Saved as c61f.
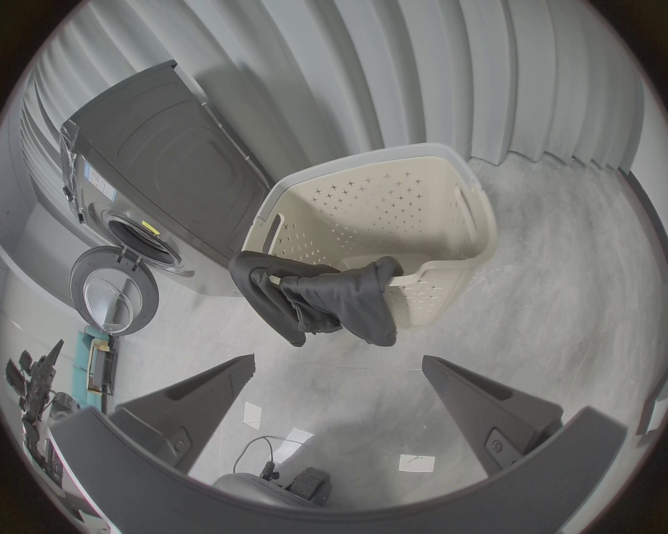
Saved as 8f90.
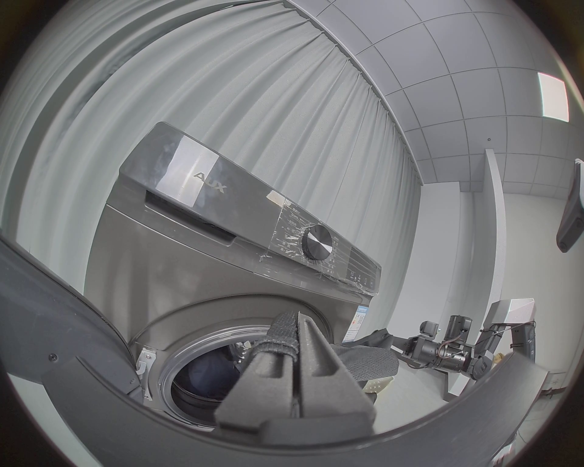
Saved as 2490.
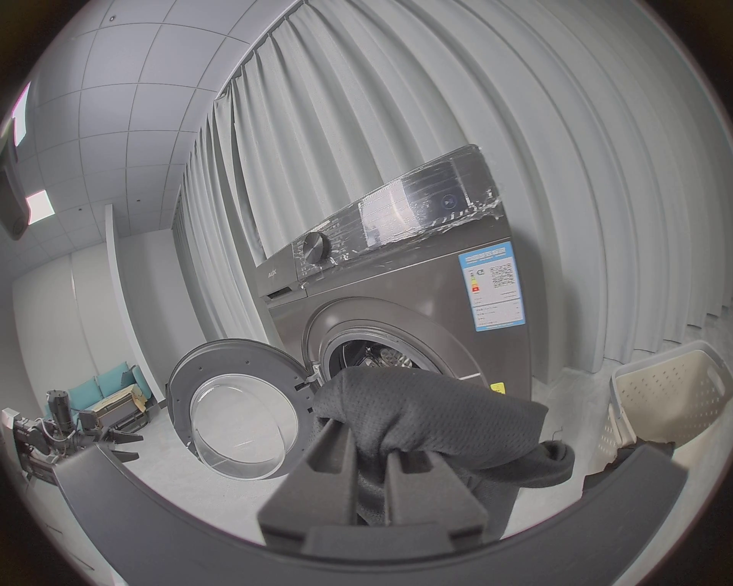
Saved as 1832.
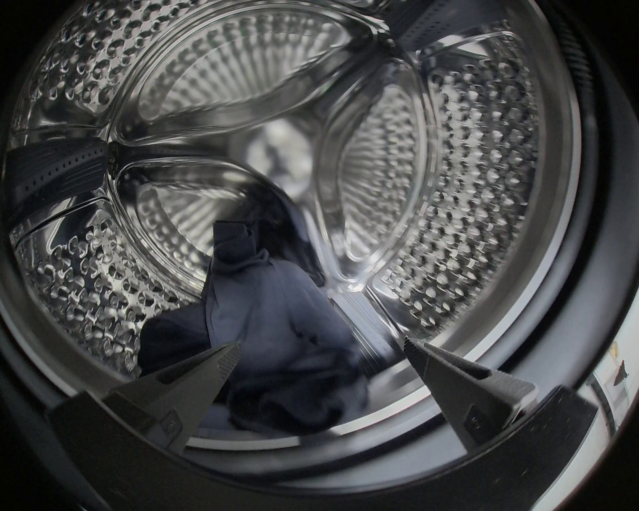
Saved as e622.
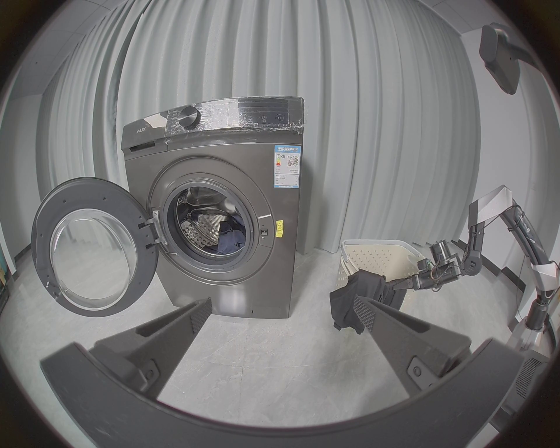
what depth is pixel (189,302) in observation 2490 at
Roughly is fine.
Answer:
Estimated at 294 cm.
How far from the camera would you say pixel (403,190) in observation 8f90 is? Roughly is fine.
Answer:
Its depth is about 182 cm.
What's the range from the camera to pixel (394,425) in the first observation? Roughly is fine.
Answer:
Its depth is about 35 cm.
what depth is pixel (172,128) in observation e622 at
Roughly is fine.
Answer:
Around 32 cm.
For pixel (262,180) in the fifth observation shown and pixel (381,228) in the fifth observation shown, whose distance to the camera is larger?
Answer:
I'd go with pixel (381,228) in the fifth observation shown.
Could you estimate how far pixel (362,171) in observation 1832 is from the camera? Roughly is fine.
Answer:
Maybe 22 cm.
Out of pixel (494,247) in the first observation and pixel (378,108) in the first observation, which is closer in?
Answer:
Pixel (494,247) in the first observation.
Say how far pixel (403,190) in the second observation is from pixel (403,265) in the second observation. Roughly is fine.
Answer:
The distance is about 106 cm.
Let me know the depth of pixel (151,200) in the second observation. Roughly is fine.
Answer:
The camera is 14 cm from pixel (151,200) in the second observation.
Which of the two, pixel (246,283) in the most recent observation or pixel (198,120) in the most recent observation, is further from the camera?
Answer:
Farther: pixel (246,283) in the most recent observation
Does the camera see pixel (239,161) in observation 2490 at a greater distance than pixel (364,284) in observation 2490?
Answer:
yes
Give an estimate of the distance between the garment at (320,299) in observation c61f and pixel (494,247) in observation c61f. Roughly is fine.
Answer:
Around 23 cm, point to point.
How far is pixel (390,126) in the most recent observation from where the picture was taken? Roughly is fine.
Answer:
I'd say 80 cm.
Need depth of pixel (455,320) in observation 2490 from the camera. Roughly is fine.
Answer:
Estimated at 27 cm.
